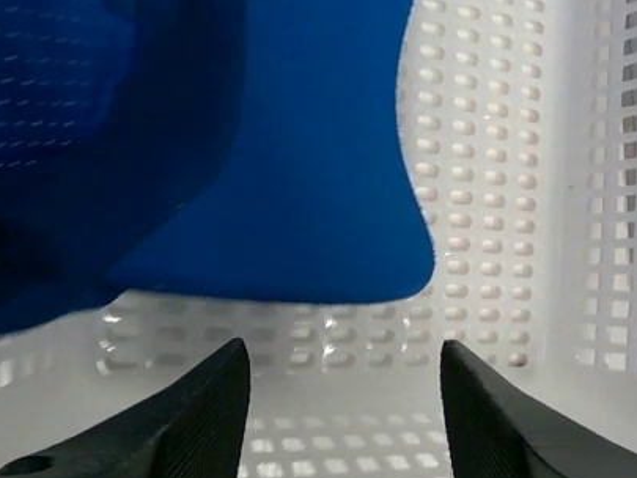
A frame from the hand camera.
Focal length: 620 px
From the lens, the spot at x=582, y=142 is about 0.273 m away.
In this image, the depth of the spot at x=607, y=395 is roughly 0.244 m.
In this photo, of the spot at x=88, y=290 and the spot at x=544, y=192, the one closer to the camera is the spot at x=88, y=290.
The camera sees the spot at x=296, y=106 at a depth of 0.230 m.
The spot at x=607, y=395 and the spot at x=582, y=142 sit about 0.112 m from each other.
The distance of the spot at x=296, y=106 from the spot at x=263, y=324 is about 0.084 m.
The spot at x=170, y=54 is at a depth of 0.213 m.
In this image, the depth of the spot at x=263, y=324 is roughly 0.240 m.
